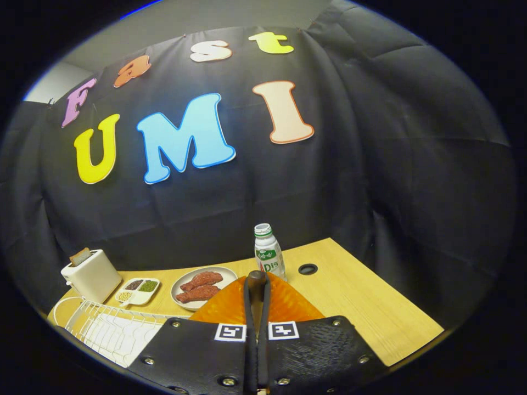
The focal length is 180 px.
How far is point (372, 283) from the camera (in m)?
0.323
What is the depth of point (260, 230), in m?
0.370
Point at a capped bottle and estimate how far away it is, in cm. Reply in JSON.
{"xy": [269, 251], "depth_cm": 36.7}
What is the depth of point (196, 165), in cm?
58.1
